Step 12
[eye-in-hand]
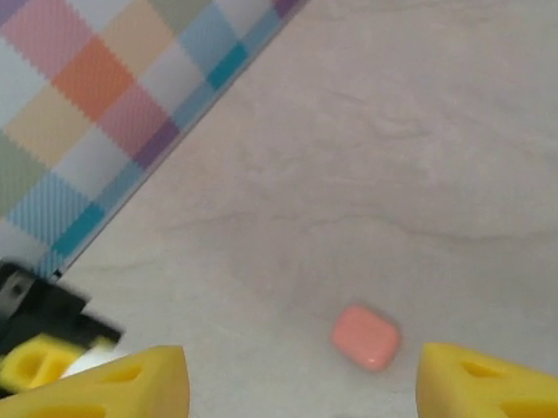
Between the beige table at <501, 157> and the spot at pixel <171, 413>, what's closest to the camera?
spot at pixel <171, 413>
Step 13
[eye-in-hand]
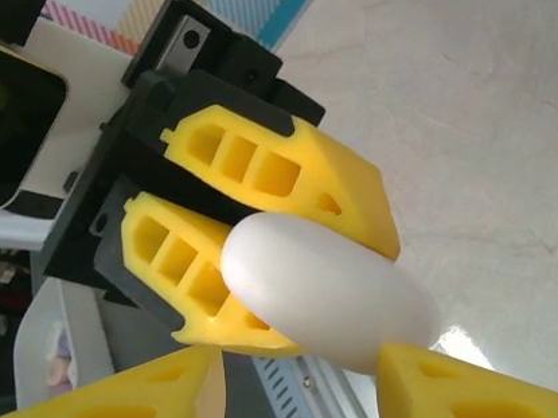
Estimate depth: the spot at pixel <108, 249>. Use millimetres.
146
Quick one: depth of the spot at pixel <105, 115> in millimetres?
169
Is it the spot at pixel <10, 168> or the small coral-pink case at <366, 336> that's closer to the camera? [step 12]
small coral-pink case at <366, 336>
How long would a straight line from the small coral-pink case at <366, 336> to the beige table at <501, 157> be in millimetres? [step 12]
228
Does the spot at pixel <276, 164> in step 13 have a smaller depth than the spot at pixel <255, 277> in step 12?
Yes.
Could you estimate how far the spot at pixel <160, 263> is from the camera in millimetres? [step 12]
650
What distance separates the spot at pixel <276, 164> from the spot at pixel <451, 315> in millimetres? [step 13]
321
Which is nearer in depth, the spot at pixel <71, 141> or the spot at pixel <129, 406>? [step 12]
spot at pixel <129, 406>
